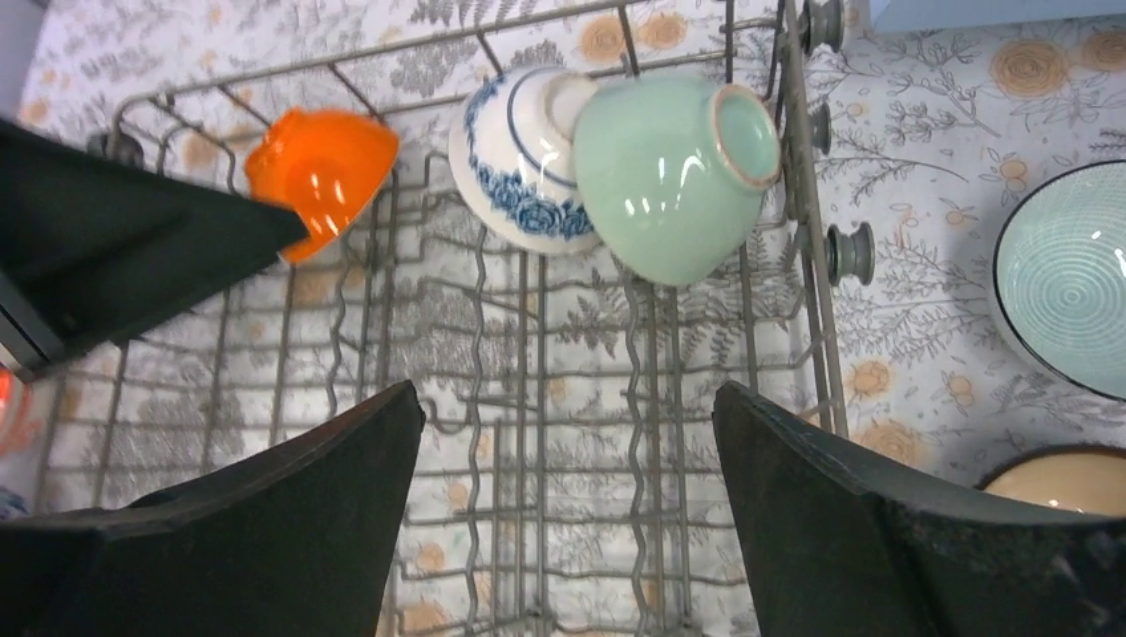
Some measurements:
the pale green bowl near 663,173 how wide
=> About 10.1 cm.
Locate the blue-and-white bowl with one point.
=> 511,159
